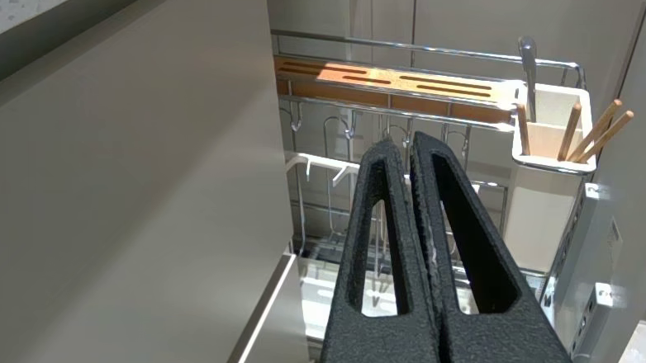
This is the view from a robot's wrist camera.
What is the depth value of the pull-out dish rack at pixel (412, 93)? No need to be exact.
62 cm
How far is the spot at pixel (88, 106) from me, looking through this camera? No need to be exact.
27 cm
the depth at the spot at pixel (555, 241)? No need to be exact.
56 cm
How far is the spot at pixel (510, 90) from where the picture was taken? No need to be exact.
62 cm
